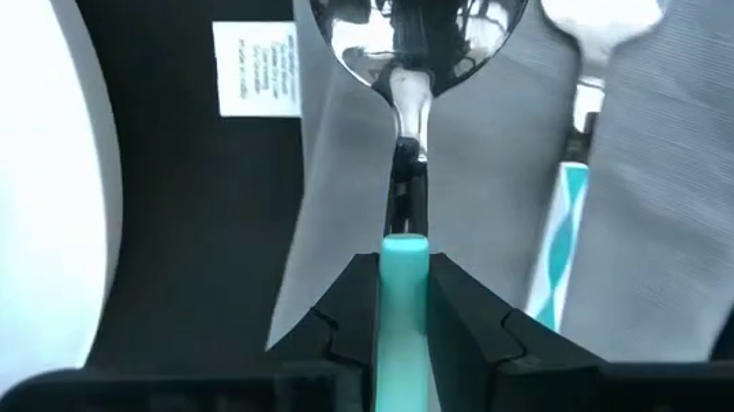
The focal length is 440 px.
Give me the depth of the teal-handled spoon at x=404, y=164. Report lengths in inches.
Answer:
3.8 inches.
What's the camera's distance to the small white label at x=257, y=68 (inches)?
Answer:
4.8 inches.
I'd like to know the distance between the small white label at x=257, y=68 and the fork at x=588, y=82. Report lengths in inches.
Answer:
3.4 inches.
